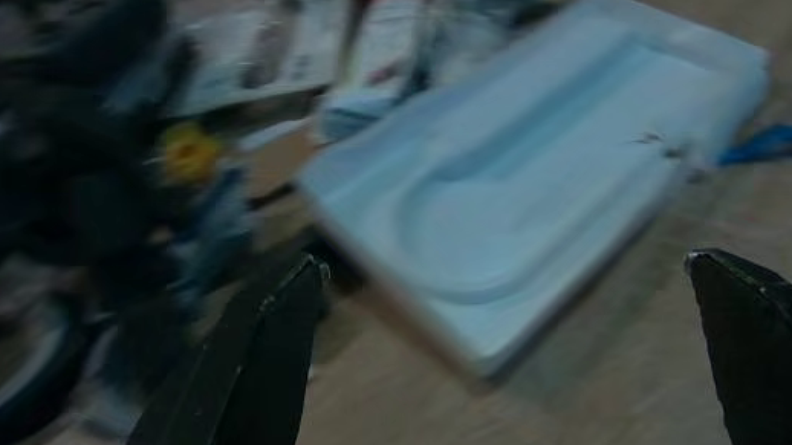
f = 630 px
(1) Is the tray's width bigger than 14 cm?
1) Yes
2) No
Solution: 2) No
(2) Depth estimate for the tray, please.
1) 16.0 cm
2) 10.0 cm
3) 25.6 cm
Solution: 3) 25.6 cm
